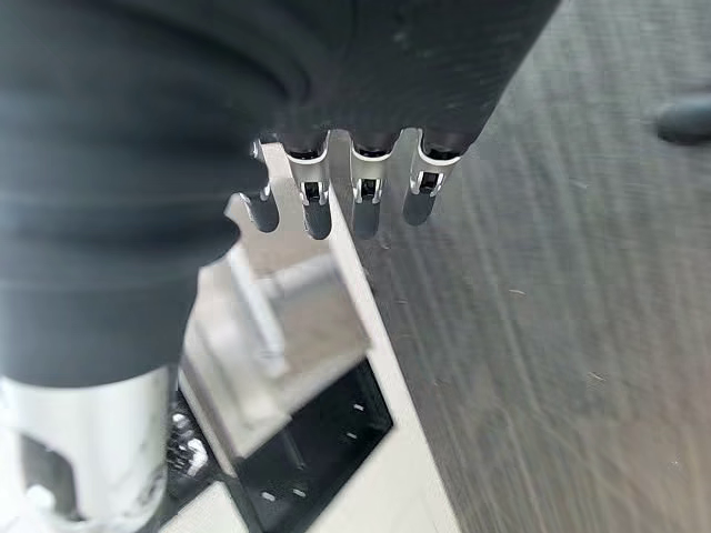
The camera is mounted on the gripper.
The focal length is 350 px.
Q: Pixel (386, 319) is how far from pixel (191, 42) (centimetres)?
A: About 102.8 centimetres
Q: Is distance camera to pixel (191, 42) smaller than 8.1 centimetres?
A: Yes
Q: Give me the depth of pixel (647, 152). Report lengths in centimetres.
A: About 54.3 centimetres
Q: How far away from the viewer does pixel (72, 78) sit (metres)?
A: About 0.041 metres
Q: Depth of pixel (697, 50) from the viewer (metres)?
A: About 0.469 metres
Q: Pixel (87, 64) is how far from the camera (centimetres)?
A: About 4.1 centimetres
